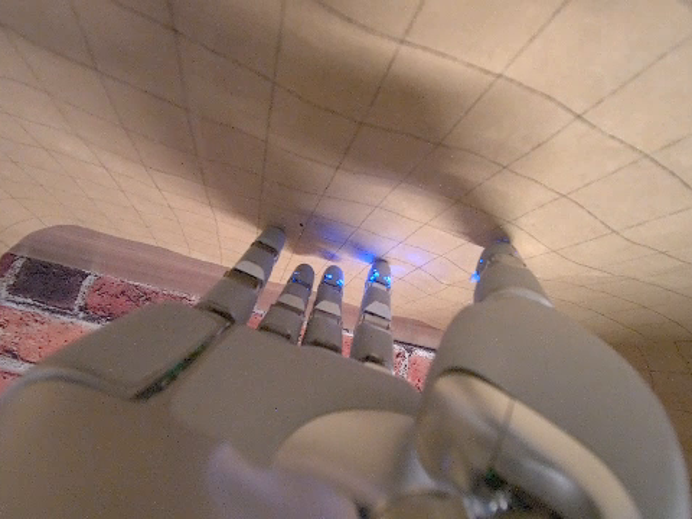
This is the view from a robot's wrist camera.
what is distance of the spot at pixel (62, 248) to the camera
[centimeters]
37.2
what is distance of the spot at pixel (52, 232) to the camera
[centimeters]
31.9
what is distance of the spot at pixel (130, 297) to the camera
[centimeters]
48.2
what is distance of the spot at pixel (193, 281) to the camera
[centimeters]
41.0
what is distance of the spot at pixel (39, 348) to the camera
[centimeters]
44.3
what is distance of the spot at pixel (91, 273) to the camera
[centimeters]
48.3
